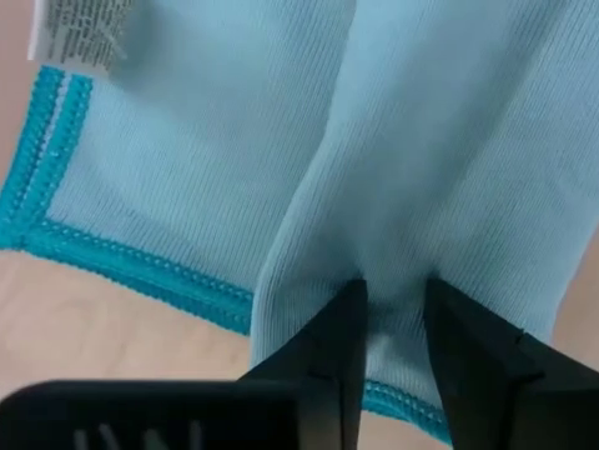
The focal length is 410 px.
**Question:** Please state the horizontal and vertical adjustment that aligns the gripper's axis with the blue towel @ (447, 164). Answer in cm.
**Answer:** 1.4 centimeters to the right; 3.6 centimeters up.

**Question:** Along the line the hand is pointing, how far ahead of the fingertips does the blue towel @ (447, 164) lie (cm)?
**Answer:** 0.5 centimeters.

